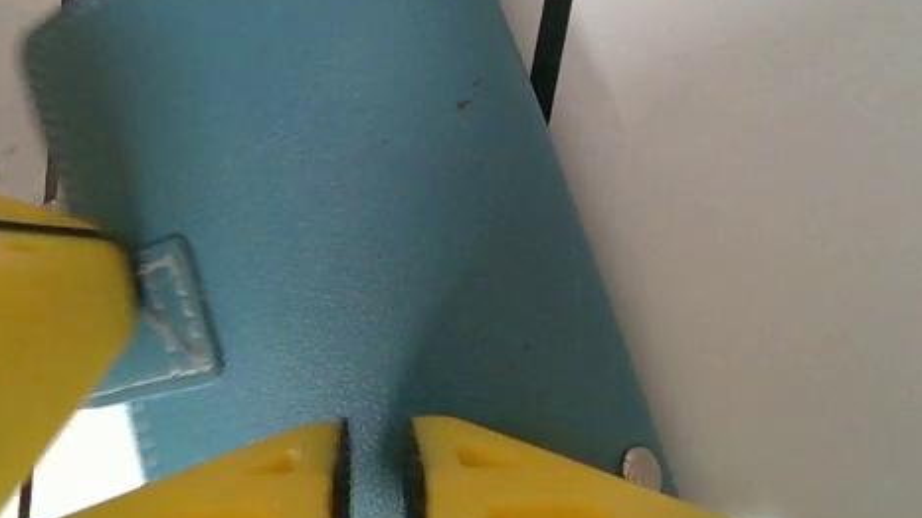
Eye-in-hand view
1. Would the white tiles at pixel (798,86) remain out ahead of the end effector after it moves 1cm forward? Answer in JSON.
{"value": true}
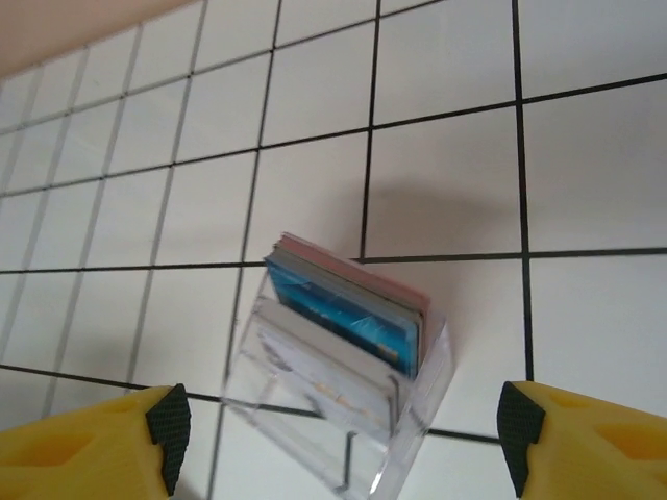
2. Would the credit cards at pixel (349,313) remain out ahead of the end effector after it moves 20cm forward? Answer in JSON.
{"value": false}
